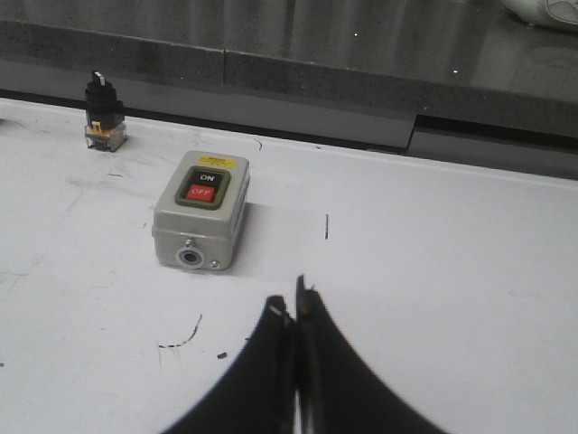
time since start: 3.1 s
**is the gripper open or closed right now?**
it looks closed, with the dark fingertips together.

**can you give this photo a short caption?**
a grey on/off switch box on a marked white tabletop, seen from behind a gripper.

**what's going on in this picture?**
a dark gripper points over a scuffed white surface that has a grey on/off switch box and a small black-topped switch-like part on it.

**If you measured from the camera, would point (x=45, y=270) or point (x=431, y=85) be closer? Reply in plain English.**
In the comparison between point (x=45, y=270) and point (x=431, y=85), the closer to the camera is point (x=45, y=270).

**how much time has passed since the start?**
3.1 seconds have passed since the start.

